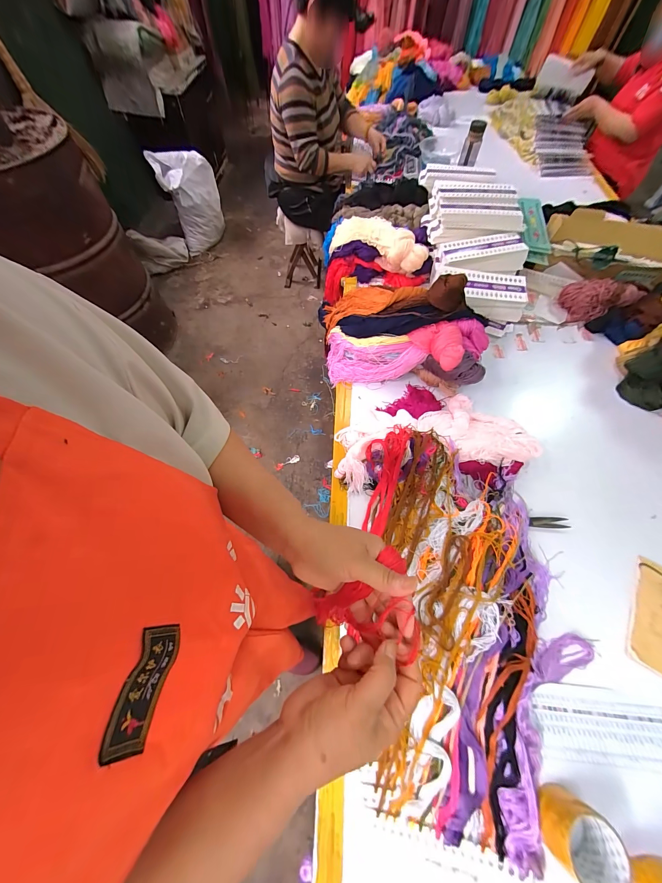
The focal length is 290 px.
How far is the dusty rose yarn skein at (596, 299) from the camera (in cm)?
95.3
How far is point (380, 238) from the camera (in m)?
0.982
